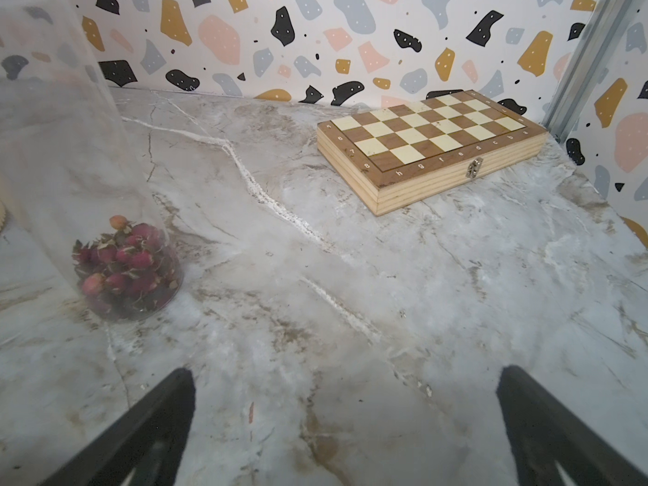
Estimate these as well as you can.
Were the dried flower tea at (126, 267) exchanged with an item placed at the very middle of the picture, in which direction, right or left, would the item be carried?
Left

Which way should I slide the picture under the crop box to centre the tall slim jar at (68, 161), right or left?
Right

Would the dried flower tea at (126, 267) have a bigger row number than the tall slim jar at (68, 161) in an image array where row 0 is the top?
Yes

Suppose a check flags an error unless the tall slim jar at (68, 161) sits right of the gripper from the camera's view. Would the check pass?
No

